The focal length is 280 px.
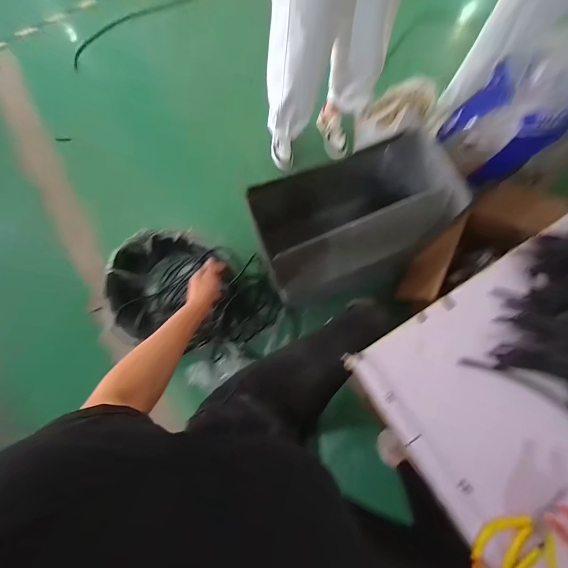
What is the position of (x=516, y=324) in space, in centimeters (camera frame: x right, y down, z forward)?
(35.9, 6.2, 44.0)

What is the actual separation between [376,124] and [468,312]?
0.890m

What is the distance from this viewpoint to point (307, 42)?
795mm

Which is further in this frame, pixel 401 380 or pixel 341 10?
pixel 341 10

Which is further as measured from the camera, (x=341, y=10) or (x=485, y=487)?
(x=341, y=10)

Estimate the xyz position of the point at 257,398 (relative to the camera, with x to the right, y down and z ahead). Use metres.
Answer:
(-0.050, 0.220, 0.546)

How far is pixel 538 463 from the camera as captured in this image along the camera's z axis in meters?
0.405

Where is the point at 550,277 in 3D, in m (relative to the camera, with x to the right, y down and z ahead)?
(0.416, -0.010, 0.443)

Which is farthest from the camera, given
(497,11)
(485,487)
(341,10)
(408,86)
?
(408,86)

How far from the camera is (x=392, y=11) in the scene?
31.76 inches

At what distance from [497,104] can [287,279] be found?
2.430 ft

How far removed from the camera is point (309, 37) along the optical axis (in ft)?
2.572

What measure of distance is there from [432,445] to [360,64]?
1.078 metres

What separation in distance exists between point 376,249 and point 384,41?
25.40 inches

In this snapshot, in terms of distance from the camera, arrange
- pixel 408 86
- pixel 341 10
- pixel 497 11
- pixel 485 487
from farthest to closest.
pixel 408 86 > pixel 497 11 > pixel 341 10 > pixel 485 487

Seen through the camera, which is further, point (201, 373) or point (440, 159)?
point (201, 373)

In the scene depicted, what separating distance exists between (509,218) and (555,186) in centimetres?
46.5

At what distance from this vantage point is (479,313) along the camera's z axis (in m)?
0.458

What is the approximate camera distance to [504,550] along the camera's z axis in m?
0.376

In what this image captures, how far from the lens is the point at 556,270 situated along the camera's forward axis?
1.443 ft

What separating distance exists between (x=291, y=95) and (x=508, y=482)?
3.593 feet

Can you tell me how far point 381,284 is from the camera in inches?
47.01

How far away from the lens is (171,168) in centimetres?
211.9
